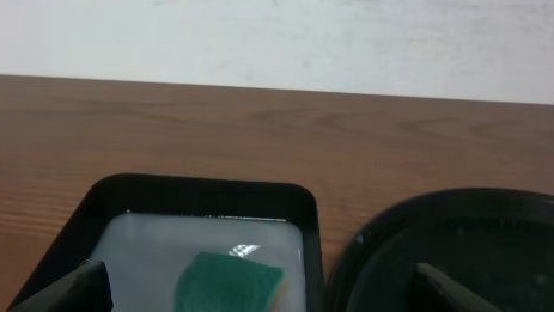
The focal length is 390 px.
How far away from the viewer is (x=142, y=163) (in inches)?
16.70

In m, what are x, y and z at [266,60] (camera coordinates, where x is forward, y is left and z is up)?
(0.581, 0.017, 0.144)

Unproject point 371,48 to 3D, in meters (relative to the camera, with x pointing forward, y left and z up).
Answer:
(0.567, -0.136, 0.157)

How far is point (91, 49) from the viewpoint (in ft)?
1.906

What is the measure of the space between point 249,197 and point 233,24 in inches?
12.32

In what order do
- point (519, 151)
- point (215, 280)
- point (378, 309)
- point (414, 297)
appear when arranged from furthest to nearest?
point (519, 151) > point (378, 309) > point (215, 280) > point (414, 297)

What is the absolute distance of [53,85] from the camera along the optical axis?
58.5 centimetres

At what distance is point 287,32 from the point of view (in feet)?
1.829

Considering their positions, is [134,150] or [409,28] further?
[409,28]

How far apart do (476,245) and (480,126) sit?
0.827 ft

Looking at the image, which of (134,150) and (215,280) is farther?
(134,150)

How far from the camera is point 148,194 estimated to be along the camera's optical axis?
0.341 meters

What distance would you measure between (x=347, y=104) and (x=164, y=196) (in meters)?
0.330

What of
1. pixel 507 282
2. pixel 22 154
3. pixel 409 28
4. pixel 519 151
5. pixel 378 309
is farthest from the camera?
pixel 409 28

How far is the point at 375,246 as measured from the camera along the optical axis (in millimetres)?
327

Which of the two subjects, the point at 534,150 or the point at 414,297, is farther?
the point at 534,150

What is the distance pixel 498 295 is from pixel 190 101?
17.00 inches

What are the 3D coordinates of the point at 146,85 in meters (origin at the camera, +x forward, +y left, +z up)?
(0.601, 0.206, 0.112)

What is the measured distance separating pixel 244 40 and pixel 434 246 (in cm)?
38.3

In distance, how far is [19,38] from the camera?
57.5 centimetres

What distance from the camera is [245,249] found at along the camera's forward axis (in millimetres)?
321

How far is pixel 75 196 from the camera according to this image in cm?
36.8

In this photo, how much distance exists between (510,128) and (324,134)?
0.853ft
